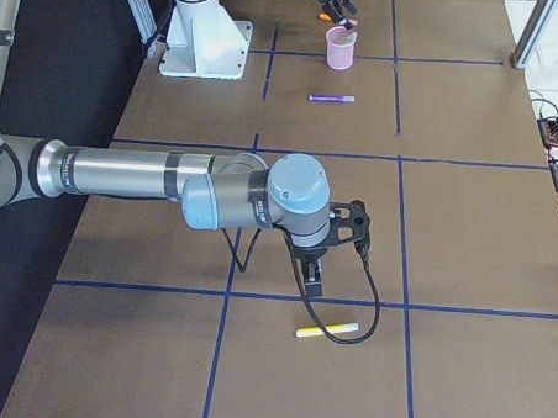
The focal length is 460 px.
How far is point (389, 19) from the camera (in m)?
1.582
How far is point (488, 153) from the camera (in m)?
1.251
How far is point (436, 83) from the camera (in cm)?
140.2
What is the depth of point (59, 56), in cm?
113.3
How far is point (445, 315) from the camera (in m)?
0.995
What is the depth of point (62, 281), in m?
1.037
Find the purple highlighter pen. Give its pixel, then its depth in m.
(314, 96), 1.360 m
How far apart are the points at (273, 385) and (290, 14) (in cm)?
118.5
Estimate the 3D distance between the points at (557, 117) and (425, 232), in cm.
62.8
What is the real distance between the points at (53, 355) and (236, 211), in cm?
65.8
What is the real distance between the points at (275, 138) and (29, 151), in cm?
65.9
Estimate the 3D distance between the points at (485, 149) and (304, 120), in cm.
51.4
